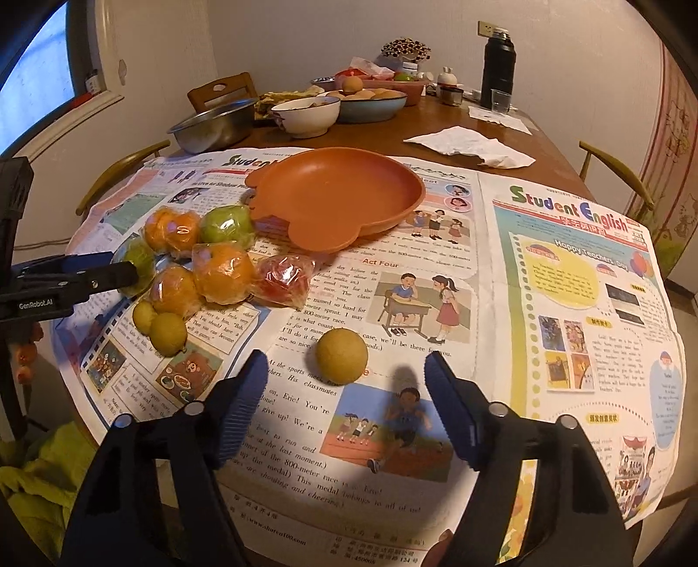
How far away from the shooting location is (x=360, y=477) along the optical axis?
98mm

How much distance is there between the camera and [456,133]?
15.07 inches

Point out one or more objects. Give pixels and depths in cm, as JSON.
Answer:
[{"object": "lone small yellow-brown fruit", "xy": [340, 356], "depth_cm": 11.9}]

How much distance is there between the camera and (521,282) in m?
0.165

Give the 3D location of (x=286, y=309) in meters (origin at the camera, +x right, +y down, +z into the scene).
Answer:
(-0.037, 0.013, 0.164)

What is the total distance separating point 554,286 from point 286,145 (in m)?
0.398

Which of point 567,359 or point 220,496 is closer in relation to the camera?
point 220,496

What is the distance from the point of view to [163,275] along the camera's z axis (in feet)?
0.478

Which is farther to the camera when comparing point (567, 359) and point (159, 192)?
point (159, 192)

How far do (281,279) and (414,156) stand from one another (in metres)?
0.265

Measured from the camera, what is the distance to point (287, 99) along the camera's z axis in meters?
0.471

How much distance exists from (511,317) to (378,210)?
137mm

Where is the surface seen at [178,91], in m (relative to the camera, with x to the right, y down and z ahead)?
(-0.806, -0.949, 0.836)

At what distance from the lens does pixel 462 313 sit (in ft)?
0.501

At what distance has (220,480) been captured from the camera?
94 millimetres

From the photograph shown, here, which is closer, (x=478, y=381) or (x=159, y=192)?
(x=478, y=381)

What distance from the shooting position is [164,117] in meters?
0.836

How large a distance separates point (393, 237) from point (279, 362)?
12.4 cm
